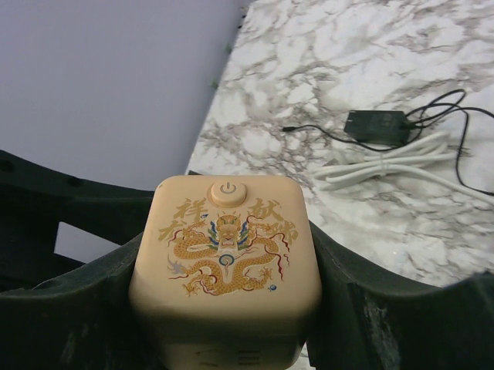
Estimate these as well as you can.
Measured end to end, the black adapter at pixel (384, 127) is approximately 8.0 cm.
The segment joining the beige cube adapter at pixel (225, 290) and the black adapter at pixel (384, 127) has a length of 35.7 cm.
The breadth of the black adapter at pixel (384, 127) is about 4.3 cm.
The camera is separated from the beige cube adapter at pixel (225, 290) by 8.1 cm.
